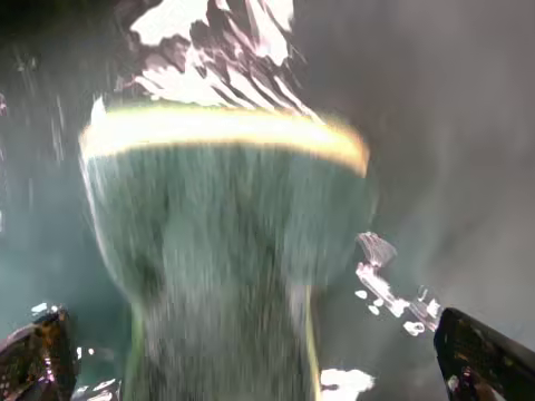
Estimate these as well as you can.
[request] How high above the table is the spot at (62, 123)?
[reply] Around 0.0 inches.
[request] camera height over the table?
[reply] Around 3.4 inches.
